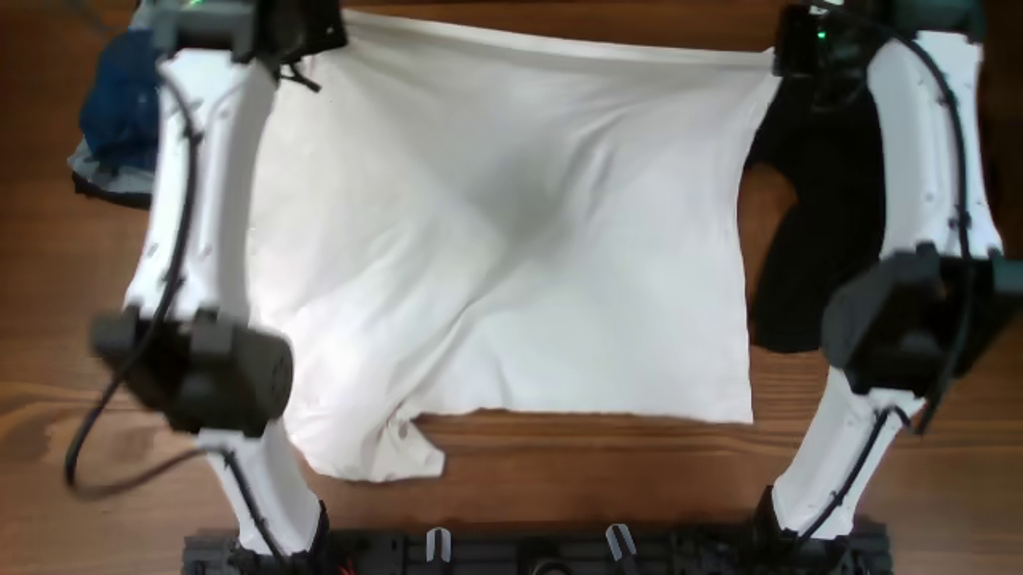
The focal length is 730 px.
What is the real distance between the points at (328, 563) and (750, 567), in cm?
41.7
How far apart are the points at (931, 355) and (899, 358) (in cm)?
2.2
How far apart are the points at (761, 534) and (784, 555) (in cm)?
2.7
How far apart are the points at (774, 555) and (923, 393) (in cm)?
22.8
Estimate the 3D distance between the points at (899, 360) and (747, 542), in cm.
28.0
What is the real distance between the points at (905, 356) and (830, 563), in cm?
26.0
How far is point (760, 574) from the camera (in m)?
0.74
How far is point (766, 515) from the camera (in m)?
0.72
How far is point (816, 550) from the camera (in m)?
0.68
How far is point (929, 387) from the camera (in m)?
0.55
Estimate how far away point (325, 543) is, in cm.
69.8
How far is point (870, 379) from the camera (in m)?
0.55
